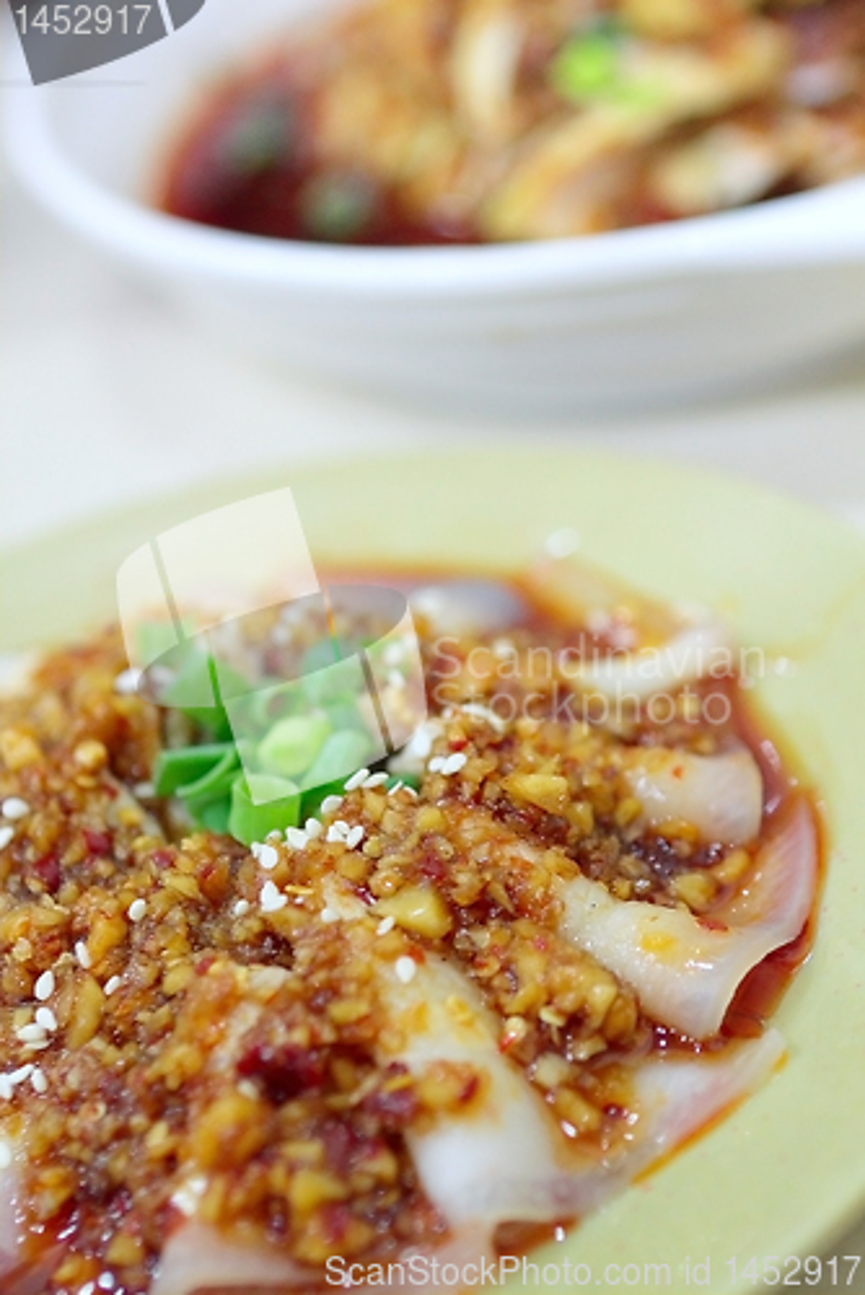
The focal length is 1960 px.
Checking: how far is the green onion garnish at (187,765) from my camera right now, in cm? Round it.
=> approx. 25 cm
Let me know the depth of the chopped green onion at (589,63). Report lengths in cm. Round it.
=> approx. 36 cm
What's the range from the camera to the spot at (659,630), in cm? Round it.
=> approx. 28 cm
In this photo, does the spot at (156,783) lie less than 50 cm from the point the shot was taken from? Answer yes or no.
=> yes
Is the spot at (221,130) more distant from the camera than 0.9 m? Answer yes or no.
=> no
